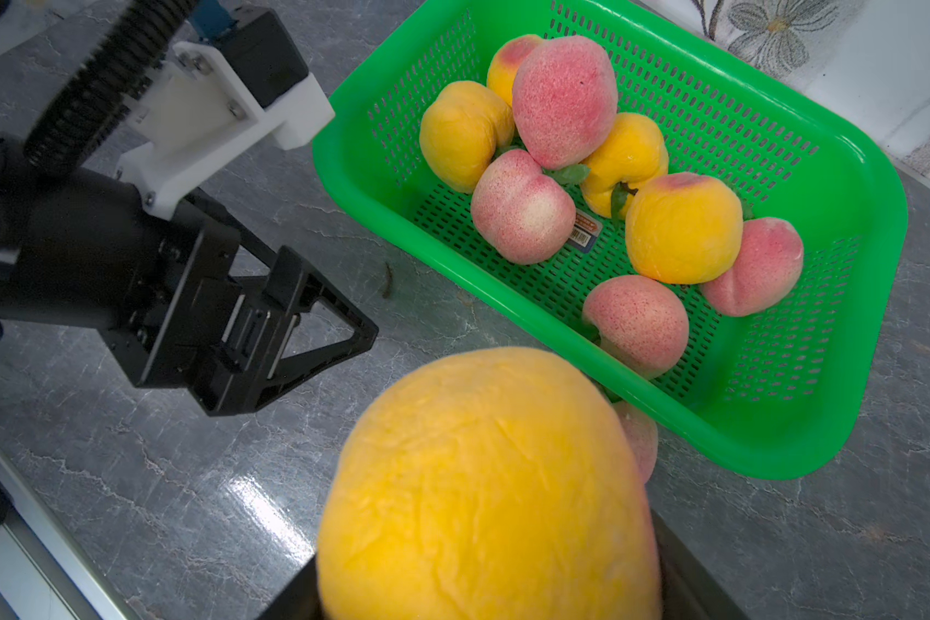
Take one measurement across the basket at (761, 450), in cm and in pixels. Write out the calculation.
True span ≈ 37.9 cm
Edge pixels: (394, 31), (873, 354)
Span in pixels = √((873 − 394)² + (354 − 31)²) = 578 px
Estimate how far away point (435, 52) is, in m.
0.293
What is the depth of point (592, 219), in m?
0.345
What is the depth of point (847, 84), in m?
0.412
